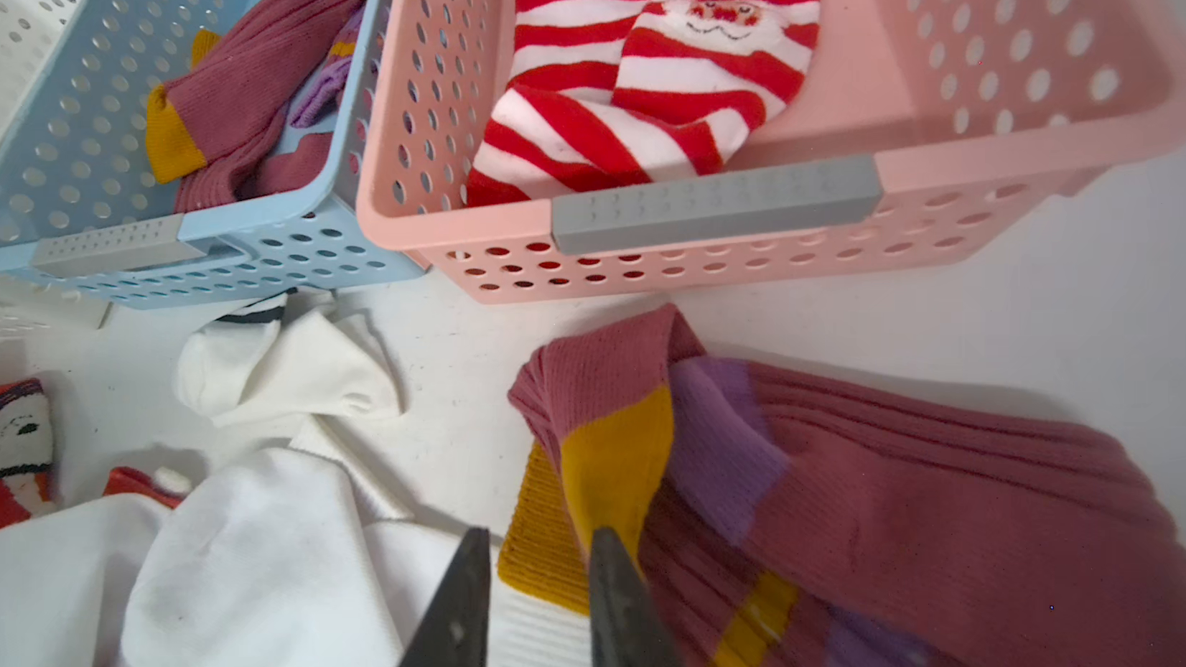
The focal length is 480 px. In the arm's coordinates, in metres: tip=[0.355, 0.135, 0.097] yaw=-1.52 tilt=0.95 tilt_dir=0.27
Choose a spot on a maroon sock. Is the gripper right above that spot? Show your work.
Maroon sock: at (881, 509)
Spot straight below the gripper: (604, 545)
Error right in the image ≈ 0.081 m
Error up in the image ≈ 0.010 m
Image right, in the arm's axes = (cos(yaw), sin(yaw)) = (cos(-1.52), sin(-1.52)) = (0.051, -0.999)
Image up, in the arm's axes = (-sin(yaw), cos(yaw)) = (0.999, 0.051)
Move = error right * image right + error up * image up = 0.081 * (0.051, -0.999) + 0.010 * (0.999, 0.051) = (0.014, -0.080) m
Goal = tip + move = (0.355, 0.135) + (0.014, -0.080) = (0.369, 0.055) m
Length of the move = sqrt(0.014^2 + (-0.080)^2) = 0.081 m
Lined up (within 0.02 m)? 0.081 >= 0.02, so no
